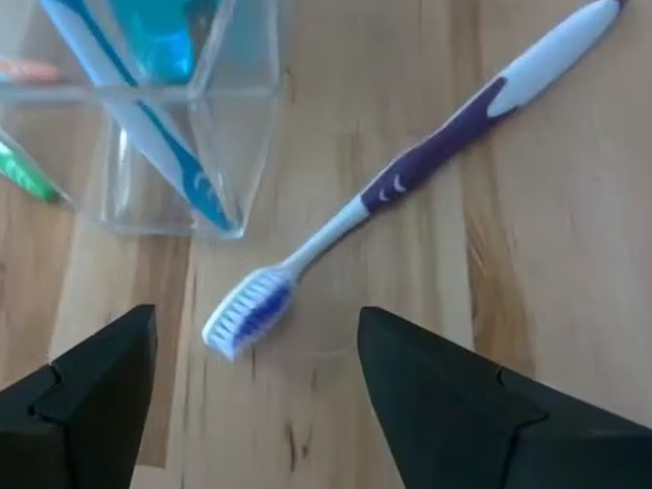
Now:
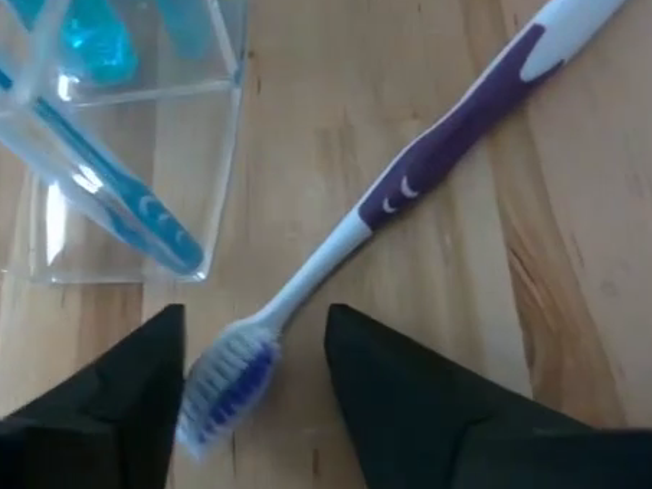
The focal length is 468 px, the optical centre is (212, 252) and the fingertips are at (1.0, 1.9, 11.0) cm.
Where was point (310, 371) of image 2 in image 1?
[318, 308]
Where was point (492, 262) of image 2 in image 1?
[454, 243]
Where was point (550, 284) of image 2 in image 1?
[492, 259]
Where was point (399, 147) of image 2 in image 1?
[394, 154]
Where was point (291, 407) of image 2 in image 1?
[299, 334]
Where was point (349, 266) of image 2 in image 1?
[350, 237]
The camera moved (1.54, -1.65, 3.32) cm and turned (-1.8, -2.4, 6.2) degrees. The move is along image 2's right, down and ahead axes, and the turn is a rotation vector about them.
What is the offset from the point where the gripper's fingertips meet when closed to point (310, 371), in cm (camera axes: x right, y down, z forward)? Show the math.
Match in image 1: (318, 308)
Lens distortion: small
With the camera's turn undone = (318, 308) rotated by (1.8, 2.4, -6.2) degrees = (343, 281)
Parallax in y = 281 − 371 = -90 px
Pixels from centre = 281 − 252 = 29 px
Depth = (focal length × move down − pixels from centre × move ahead) / parallax = (468 × (-1.65) − 29 × 3.32) / (-90) = (-772.2 − 96.28) / (-90) = -868.48 / (-90) = 9.6 cm
Right of the camera = (x − centre x) × depth / focal length = (310 − 212) × 9.6 / 468 = 2.0 cm
Down from the camera = (y − centre y) × depth / focal length = (371 − 252) × 9.6 / 468 = 2.4 cm
From the fingertips = (right, down, depth) − fingertips = (2.0, 2.4, 9.6) − (1.0, 1.9, 11.0) = (1.0, 0.5, -1.4) cm
If I closed now, would that point be between the fingertips? yes
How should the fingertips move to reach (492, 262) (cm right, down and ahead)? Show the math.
Match in image 1: (454, 243)
Lens distortion: small
With the camera's turn undone = (454, 243) rotated by (1.8, 2.4, -6.2) degrees = (477, 200)
Parallax in y = 200 − 262 = -62 px
Pixels from centre = 200 − 252 = -52 px
Depth = (focal length × move down − pixels from centre × move ahead) / parallax = (468 × (-1.65) − (-52) × 3.32) / (-62) = (-772.2 − (-172.64)) / (-62) = -599.56 / (-62) = 9.7 cm
Right of the camera = (x − centre x) × depth / focal length = (492 − 212) × 9.7 / 468 = 5.8 cm
Down from the camera = (y − centre y) × depth / focal length = (262 − 252) × 9.7 / 468 = 0.2 cm
From the fingertips = (right, down, depth) − fingertips = (5.8, 0.2, 9.7) − (1.0, 1.9, 11.0) = (4.8, -1.7, -1.3) cm
If I closed now, would that point be between the fingertips? no
